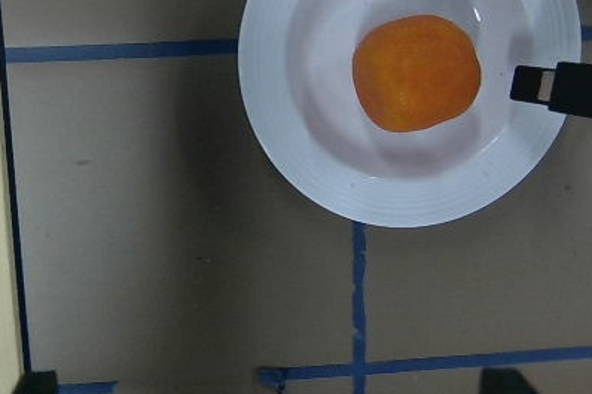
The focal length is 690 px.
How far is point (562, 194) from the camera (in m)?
0.496
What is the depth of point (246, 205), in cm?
47.9
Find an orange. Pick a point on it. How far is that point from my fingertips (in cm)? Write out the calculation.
Where the fingertips would meet: pixel (262, 388), depth ≈ 16.0 cm
Orange: pixel (415, 64), depth ≈ 40.0 cm
Ahead = object depth - fingertip depth = 40.0 - 16.0 = 24.0 cm
Right of the fingertips ≈ 10.7 cm
Down from the fingertips ≈ -10.2 cm
Total distance = √(ahead² + right² + down²) = √(24.0² + 10.7² + (-10.2)²) = 28.2 cm
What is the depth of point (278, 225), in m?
0.483
